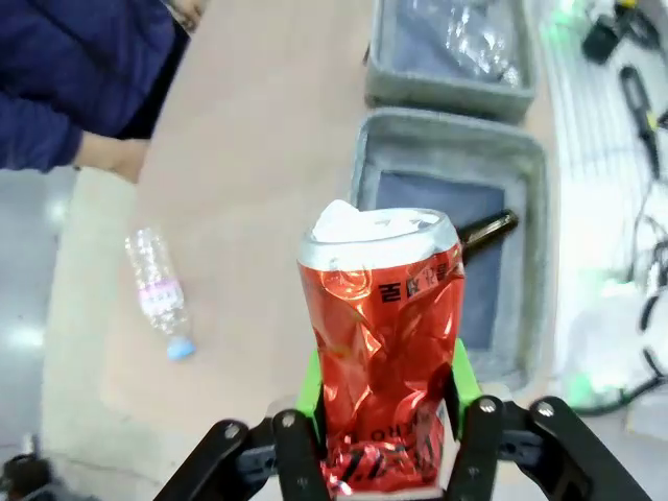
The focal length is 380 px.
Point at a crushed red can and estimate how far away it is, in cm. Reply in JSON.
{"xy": [383, 292], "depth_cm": 10.0}
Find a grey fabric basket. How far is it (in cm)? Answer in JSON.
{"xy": [390, 86], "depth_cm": 42.0}
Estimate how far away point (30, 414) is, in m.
1.387
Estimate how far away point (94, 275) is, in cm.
146.9
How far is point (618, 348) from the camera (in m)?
0.507
